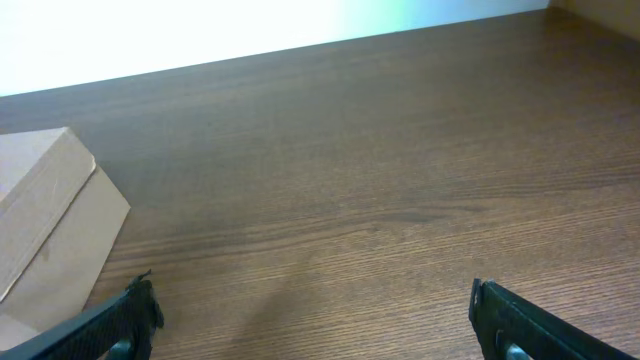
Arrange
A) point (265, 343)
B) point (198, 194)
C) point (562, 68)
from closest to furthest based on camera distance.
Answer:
point (265, 343) → point (198, 194) → point (562, 68)

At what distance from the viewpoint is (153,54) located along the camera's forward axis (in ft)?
1.820

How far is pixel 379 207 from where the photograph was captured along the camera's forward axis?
29.8 centimetres

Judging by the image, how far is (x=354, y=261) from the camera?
260 mm

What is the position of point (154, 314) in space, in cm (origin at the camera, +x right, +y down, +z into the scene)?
(-4.8, 4.0, 9.4)

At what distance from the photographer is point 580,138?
341 mm

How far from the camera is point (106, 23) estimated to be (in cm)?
51.0

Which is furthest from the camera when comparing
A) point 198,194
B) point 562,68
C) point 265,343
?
point 562,68

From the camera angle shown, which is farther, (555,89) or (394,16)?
(394,16)

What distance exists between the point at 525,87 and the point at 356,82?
0.223 metres

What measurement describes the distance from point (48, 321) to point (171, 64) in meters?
0.466

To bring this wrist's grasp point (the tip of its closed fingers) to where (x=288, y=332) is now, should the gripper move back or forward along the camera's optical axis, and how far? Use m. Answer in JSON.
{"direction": "forward", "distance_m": 0.130}

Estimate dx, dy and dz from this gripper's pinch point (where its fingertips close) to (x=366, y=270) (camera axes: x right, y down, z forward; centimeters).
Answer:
(3.9, 3.7, 15.8)

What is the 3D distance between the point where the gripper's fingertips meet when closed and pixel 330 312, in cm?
15.0

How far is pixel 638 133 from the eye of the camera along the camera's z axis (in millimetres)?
338

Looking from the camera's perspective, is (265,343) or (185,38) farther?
(185,38)

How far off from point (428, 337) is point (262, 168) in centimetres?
22.5

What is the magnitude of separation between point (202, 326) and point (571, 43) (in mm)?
634

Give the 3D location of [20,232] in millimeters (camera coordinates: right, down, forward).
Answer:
(-190, 34, 206)

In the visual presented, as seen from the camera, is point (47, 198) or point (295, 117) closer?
point (47, 198)

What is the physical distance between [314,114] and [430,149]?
0.154 m

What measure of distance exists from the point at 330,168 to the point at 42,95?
539mm

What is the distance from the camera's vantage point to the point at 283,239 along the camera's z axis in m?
0.282

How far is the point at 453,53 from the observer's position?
1.683 feet

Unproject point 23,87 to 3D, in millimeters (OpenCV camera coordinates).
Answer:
(-506, -158, 555)

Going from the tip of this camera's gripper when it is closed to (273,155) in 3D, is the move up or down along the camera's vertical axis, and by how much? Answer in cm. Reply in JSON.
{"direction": "up", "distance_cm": 6.1}

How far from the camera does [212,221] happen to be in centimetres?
30.5
